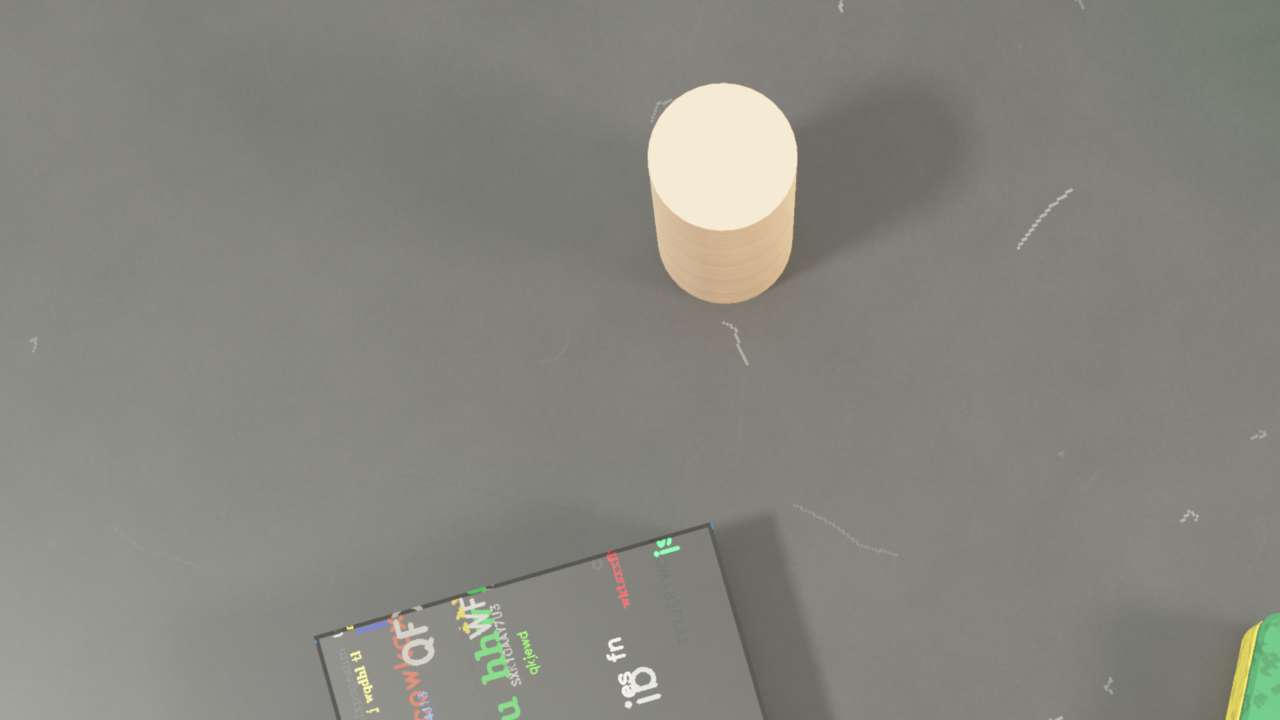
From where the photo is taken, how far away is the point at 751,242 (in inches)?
29.33

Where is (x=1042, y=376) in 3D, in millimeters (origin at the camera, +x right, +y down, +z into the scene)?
(71, 3, 803)

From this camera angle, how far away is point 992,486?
80.1 cm

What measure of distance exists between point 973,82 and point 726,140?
0.310 feet

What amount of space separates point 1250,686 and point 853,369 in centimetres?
9.2

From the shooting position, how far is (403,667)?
30.33 inches

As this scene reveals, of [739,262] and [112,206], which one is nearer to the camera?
[739,262]

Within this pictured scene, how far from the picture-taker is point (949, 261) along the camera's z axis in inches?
31.75

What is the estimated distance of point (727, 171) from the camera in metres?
0.73

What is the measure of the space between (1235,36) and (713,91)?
0.408 ft

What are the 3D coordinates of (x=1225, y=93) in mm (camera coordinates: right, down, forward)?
(103, -47, 809)

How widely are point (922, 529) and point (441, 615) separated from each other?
0.09m

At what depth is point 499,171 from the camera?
81.0cm

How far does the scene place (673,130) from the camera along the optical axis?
0.73m

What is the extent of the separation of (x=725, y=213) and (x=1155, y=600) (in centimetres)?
12.2

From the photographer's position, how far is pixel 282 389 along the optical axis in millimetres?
806

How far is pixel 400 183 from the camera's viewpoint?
31.91 inches

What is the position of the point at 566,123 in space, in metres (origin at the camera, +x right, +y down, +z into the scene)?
(-0.013, -0.042, 0.811)
